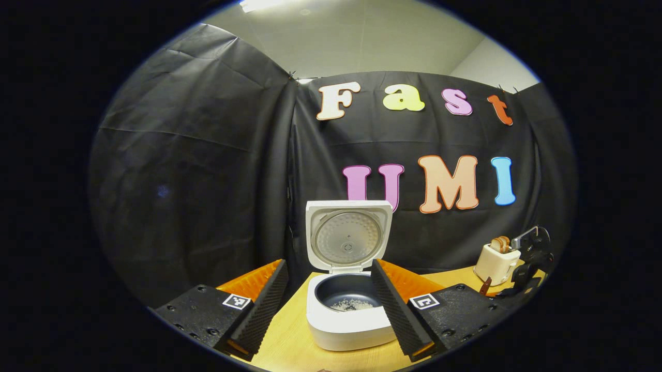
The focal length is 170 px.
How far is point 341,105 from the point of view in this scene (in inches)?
34.12

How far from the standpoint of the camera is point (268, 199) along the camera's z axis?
0.72m

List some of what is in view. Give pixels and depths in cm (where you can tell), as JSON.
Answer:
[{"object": "toaster", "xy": [495, 263]}, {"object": "white rice cooker", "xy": [347, 325]}, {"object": "little rice", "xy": [350, 305], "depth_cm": 38.2}]

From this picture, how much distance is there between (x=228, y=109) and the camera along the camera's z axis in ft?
1.46

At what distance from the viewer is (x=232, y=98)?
44.9 cm

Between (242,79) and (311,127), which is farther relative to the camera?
(311,127)

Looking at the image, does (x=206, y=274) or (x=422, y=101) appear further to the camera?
(x=422, y=101)

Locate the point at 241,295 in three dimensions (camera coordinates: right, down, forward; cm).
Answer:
(-5.7, 7.8, 7.2)

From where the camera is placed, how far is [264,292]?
83mm

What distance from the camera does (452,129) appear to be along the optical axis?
1.990 ft

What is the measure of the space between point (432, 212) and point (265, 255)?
2.641 ft

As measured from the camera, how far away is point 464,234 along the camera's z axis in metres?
0.60

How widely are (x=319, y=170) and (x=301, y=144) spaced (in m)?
0.19

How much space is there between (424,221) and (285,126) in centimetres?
90.5

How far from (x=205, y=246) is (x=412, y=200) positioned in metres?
0.84

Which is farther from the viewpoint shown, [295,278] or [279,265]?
[295,278]

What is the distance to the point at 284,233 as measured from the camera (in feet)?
2.54

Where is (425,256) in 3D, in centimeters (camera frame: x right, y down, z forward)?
(47.3, 38.7, 66.5)
